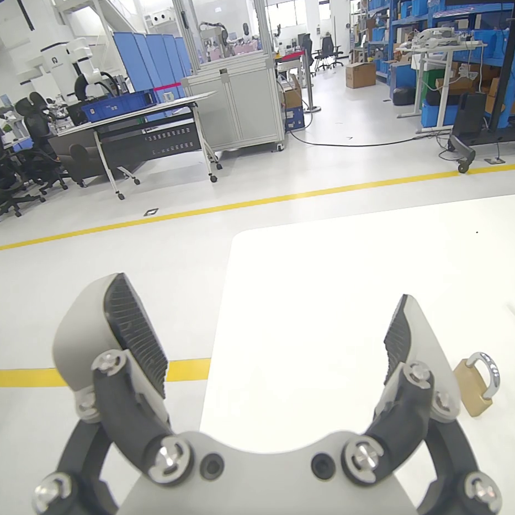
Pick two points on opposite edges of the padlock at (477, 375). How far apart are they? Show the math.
True size ≈ 5.1 cm
Edges: (471, 355), (487, 409)
Size in the image = √((487 - 471)² + (409 - 355)²) = 56 px
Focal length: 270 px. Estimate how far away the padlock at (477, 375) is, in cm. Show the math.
Depth = focal length · true size / size in the image = 270 · 5.1 / 56 = 24.6 cm
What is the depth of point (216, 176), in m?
2.708
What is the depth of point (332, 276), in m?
0.403
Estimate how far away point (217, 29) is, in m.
2.428
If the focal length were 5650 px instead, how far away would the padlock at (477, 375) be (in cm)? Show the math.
Depth = focal length · true size / size in the image = 5650 · 5.1 / 56 = 514.6 cm
